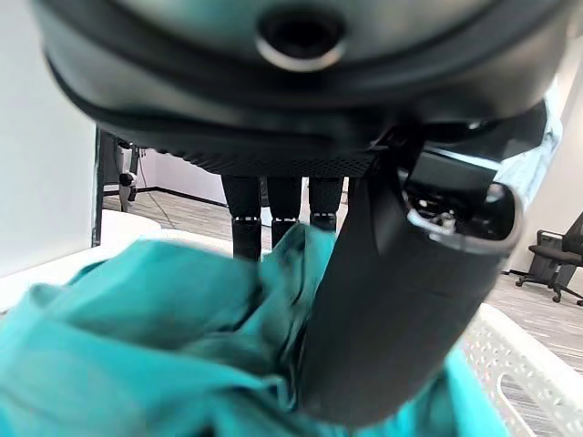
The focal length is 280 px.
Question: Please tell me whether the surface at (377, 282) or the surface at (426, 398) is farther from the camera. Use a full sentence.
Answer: From the camera's viewpoint, the farther of the surface at (377, 282) and the surface at (426, 398) is the surface at (426, 398).

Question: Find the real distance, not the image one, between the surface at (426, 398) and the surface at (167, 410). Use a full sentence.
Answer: From the surface at (426, 398) to the surface at (167, 410) it is 0.074 m.

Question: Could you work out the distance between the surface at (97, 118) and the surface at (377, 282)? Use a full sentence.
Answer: Between the surface at (97, 118) and the surface at (377, 282), the distance is 0.069 m.

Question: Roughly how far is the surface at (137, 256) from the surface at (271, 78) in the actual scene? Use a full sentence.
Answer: The segment joining the surface at (137, 256) and the surface at (271, 78) has a length of 0.081 m.

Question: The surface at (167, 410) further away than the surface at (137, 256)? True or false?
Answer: false

